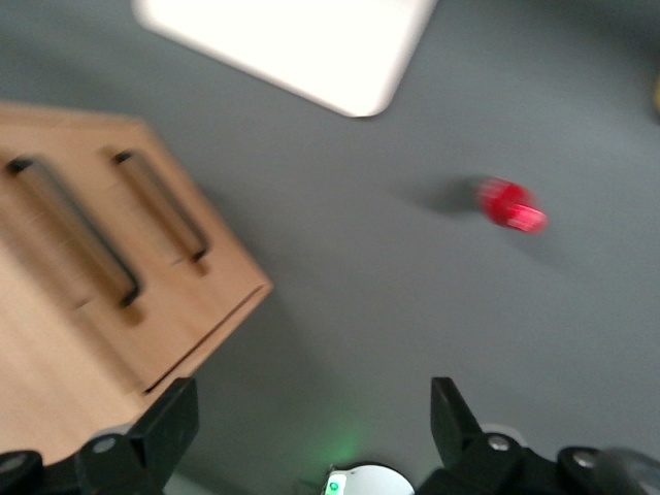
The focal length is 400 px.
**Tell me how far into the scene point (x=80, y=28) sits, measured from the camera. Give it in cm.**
59.5 cm

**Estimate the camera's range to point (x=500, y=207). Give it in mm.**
453 mm

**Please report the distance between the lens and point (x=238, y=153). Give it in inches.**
24.0 in

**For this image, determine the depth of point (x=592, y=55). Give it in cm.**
49.8 cm

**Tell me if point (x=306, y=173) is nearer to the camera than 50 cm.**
No

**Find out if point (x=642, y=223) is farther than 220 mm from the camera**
Yes

